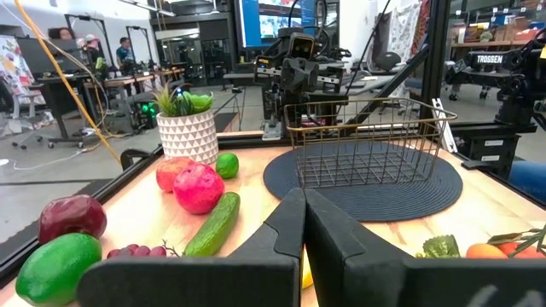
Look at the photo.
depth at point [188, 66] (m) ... 5.7
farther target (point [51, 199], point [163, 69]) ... point [163, 69]
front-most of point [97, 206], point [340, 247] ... point [340, 247]
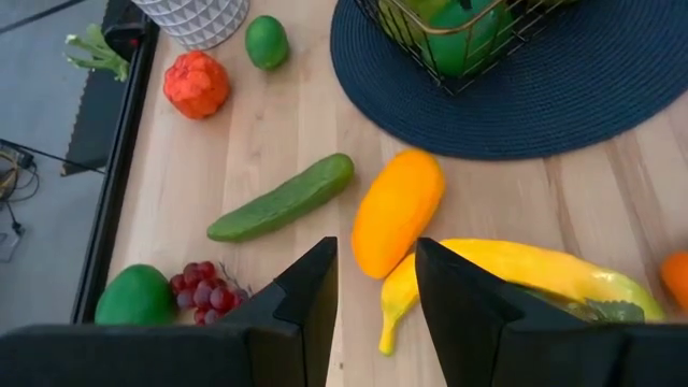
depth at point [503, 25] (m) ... 0.3
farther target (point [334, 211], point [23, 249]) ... point [23, 249]
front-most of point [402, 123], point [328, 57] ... point [402, 123]
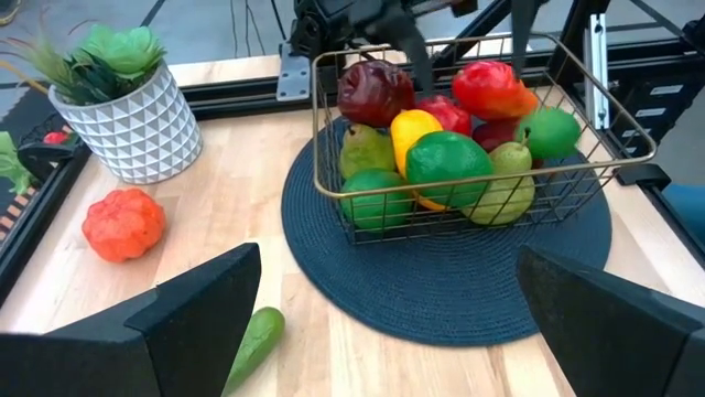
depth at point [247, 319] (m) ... 0.1
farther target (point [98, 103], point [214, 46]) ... point [214, 46]
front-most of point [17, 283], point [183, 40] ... point [17, 283]
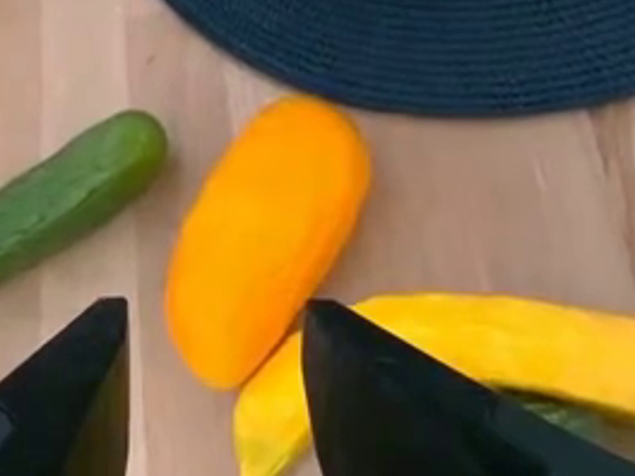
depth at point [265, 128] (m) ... 0.3
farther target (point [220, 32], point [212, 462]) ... point [220, 32]
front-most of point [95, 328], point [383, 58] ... point [95, 328]
